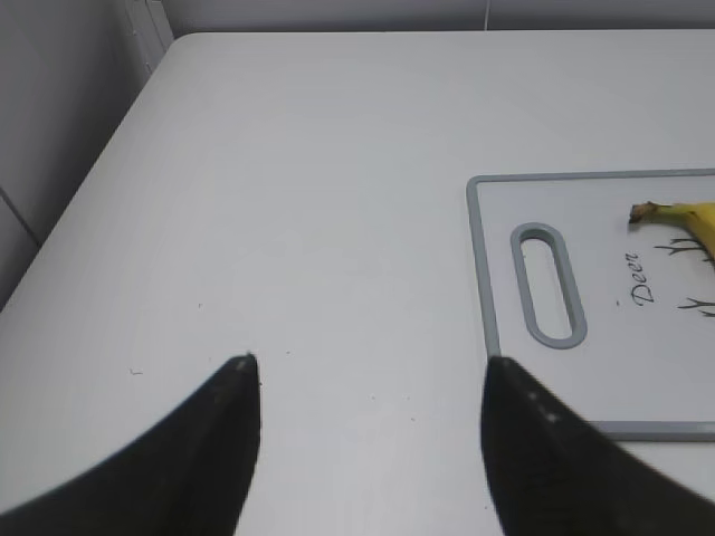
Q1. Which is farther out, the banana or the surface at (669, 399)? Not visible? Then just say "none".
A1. banana

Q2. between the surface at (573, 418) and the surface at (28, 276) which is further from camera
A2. surface at (28, 276)

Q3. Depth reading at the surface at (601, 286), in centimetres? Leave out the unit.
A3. 39.6

